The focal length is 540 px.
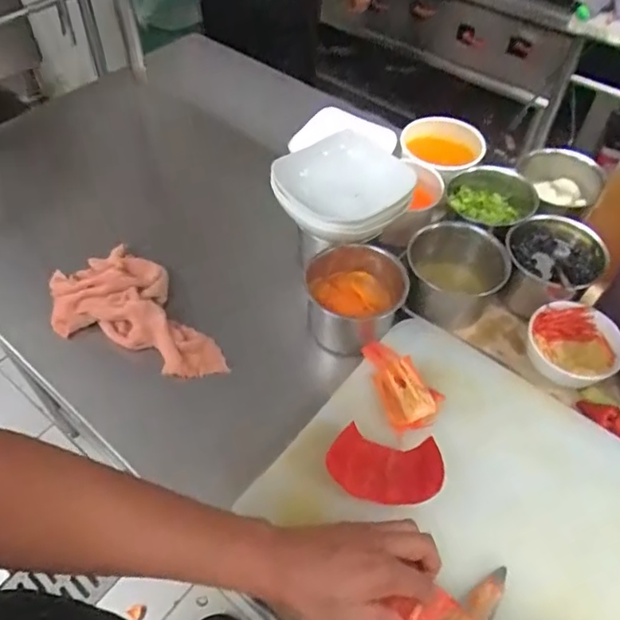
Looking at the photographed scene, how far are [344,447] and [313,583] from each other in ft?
0.487

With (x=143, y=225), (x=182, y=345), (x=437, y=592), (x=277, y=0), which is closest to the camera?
(x=437, y=592)

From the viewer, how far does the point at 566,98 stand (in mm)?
1381

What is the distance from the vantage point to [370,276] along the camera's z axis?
2.241 ft

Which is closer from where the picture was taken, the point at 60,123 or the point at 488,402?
the point at 488,402

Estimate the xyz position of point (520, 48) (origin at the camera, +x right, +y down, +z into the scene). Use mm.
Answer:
(562, -699, 1458)

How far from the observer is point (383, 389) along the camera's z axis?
60.0cm

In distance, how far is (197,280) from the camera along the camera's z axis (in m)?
0.765

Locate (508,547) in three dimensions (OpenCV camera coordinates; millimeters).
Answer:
(190, 228, 529)

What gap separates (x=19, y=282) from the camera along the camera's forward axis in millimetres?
1145

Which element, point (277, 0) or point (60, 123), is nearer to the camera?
point (60, 123)

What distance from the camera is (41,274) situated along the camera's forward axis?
1.137 m

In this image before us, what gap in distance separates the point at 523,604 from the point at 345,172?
504 millimetres

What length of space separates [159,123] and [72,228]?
34.5cm

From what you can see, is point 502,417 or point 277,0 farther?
point 277,0

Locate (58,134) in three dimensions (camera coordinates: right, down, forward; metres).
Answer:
(-0.478, -0.334, 1.021)

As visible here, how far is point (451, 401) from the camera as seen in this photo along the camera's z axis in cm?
60.2

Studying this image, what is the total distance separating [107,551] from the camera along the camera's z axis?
1.246ft

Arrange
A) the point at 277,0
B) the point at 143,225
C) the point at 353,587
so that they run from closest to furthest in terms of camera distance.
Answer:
the point at 353,587 → the point at 143,225 → the point at 277,0

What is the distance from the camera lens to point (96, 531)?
0.375m

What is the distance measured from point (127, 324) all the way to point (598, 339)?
0.566 metres

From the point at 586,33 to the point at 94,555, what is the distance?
1.371 metres

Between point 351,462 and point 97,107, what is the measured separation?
2.624 ft
